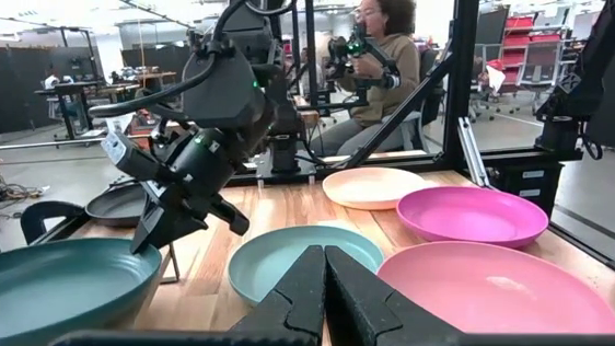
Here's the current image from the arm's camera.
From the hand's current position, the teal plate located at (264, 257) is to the left.
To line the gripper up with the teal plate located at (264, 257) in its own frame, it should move 5 cm to the left and 18 cm down.
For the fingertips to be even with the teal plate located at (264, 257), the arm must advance 33 cm.
